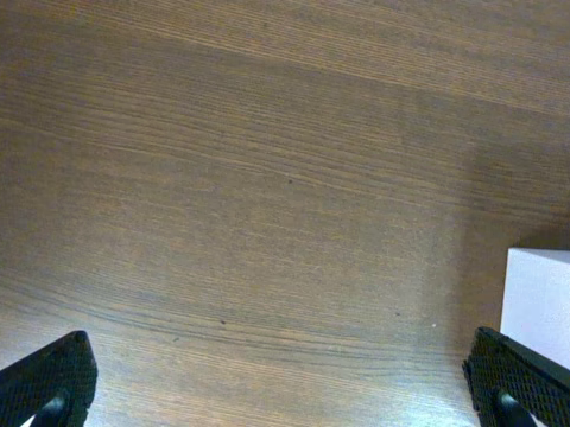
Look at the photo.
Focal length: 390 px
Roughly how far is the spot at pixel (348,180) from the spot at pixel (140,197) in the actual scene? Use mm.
191

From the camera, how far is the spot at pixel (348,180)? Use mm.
355

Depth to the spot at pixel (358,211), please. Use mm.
356

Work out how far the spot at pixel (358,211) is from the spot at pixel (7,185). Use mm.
324

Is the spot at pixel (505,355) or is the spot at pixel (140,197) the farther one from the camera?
spot at pixel (140,197)

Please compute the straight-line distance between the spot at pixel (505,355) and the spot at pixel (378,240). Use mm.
282

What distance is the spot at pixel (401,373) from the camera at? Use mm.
366

